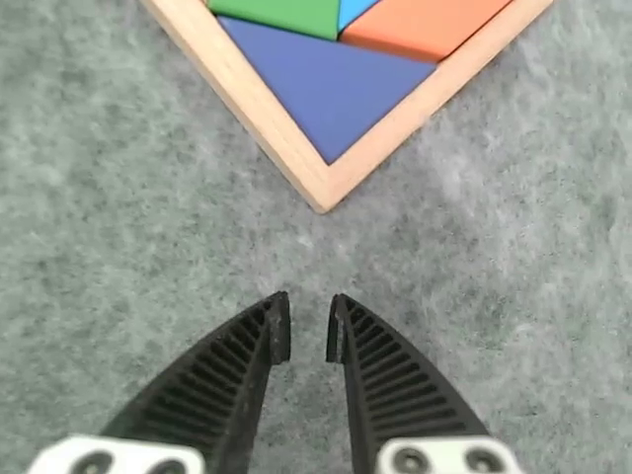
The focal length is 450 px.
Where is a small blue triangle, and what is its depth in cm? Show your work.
Position in the image: (337, 88)
Edges: (305, 134), (327, 41)
Size in pixels = √((327 - 305)² + (134 - 41)²) = 96 px
Real size ≈ 2.7 cm
Depth = focal length · real size / size in pixels = 450 · 2.7 / 96 = 12.7 cm
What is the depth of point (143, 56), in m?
0.119
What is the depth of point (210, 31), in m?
0.115
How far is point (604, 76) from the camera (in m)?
0.180
